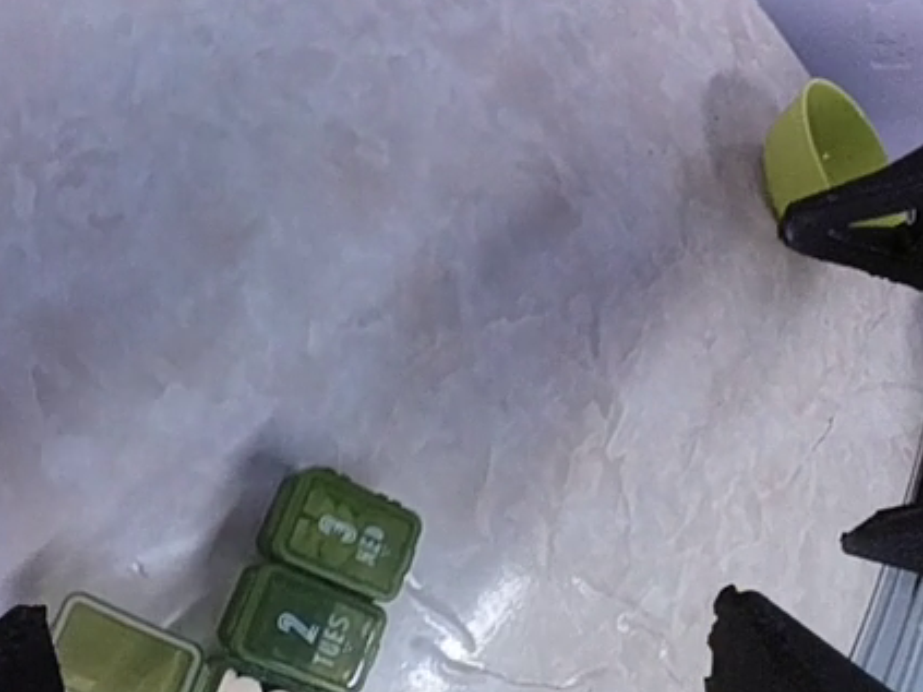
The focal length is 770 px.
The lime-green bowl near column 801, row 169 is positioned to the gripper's right.
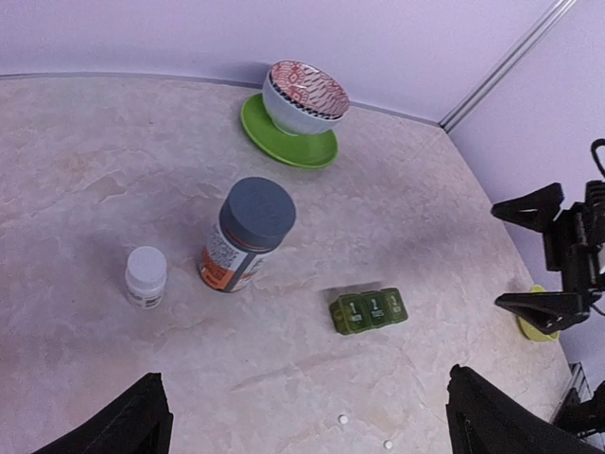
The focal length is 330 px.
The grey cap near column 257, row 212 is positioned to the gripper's left.
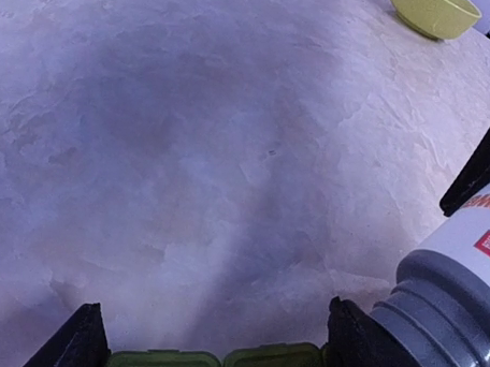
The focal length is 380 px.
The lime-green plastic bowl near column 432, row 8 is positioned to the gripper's right.
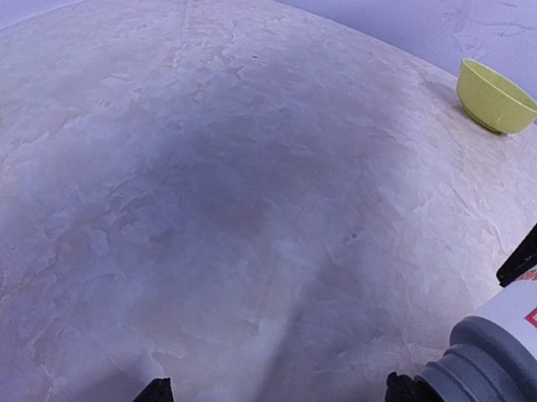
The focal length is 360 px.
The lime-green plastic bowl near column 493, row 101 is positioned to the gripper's right.
